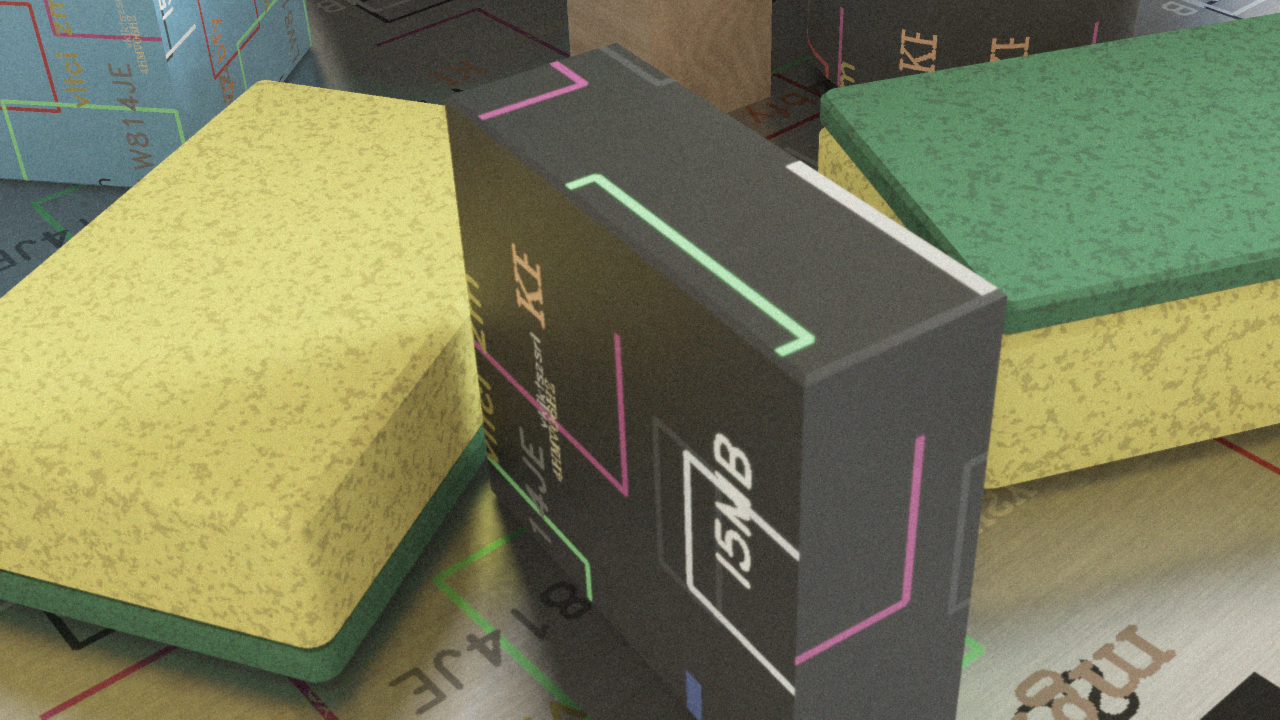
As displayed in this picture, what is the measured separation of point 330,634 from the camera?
0.22 m

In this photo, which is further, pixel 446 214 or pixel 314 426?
pixel 446 214

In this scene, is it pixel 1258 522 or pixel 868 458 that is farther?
pixel 1258 522

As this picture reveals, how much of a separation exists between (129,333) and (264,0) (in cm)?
14.4

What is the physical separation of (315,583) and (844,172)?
0.395 feet

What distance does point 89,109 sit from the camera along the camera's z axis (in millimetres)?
330

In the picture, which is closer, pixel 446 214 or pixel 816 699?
pixel 816 699

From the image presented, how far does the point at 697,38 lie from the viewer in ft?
1.13

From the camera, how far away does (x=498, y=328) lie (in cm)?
22.9

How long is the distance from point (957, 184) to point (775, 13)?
0.506 ft

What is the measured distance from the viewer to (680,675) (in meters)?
0.22

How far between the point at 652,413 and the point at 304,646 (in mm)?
64

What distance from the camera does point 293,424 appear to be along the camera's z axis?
0.22 meters

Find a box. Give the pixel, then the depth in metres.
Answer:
[725,393], 0.177 metres

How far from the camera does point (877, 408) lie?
17.1 centimetres

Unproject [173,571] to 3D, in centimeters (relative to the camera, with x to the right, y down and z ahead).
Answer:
(-6.4, 2.9, 22.1)

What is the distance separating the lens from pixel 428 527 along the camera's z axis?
0.25 meters

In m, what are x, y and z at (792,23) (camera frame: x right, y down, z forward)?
(0.038, -0.083, 0.395)
